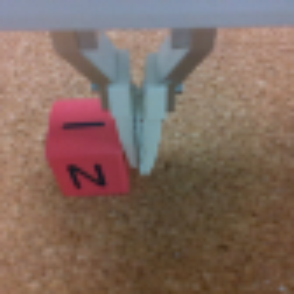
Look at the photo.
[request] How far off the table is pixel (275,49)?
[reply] ~0.0 centimeters
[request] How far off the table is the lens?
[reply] ~16.6 centimeters
